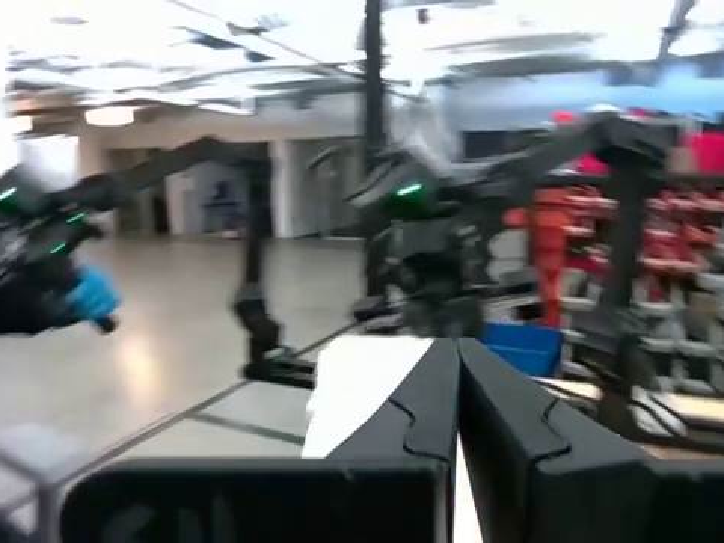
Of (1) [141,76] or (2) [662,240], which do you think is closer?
(2) [662,240]

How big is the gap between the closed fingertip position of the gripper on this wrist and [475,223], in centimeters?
40.2

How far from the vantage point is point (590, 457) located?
0.055 meters

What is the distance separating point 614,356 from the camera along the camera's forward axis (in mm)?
612

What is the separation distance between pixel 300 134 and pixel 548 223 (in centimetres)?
326.1

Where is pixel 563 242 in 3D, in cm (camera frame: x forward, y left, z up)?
(250.4, -107.0, 15.6)

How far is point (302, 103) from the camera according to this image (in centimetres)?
502.3

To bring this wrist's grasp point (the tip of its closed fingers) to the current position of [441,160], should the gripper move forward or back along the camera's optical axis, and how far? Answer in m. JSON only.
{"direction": "forward", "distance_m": 0.407}

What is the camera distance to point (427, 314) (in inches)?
17.70

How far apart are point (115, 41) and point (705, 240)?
4811 millimetres

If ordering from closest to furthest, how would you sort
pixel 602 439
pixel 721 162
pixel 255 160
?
pixel 602 439 → pixel 255 160 → pixel 721 162

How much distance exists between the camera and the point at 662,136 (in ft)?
1.932

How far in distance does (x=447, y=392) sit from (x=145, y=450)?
266.4 centimetres

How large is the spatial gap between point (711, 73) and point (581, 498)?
530.8 centimetres

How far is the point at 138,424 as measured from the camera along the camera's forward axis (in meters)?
2.624

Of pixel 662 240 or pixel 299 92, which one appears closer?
pixel 662 240

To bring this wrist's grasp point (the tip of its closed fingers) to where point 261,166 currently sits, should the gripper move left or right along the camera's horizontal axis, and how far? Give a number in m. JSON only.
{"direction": "left", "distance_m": 0.159}

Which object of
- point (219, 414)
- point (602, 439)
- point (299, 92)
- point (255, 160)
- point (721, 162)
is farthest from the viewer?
point (299, 92)

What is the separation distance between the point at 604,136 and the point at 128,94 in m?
5.295

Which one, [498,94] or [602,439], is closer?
[602,439]

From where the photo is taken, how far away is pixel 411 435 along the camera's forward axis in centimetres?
6.3

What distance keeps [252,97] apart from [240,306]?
4593 millimetres

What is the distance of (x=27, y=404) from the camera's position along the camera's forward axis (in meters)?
2.905

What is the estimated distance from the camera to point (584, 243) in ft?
8.083

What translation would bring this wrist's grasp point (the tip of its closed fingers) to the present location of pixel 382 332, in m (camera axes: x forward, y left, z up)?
(0.369, -0.001, -0.040)

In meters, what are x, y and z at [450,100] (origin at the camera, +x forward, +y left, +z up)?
(4.660, -0.859, 1.653)

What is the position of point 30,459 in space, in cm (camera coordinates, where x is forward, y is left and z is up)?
(81.4, 52.1, -29.7)
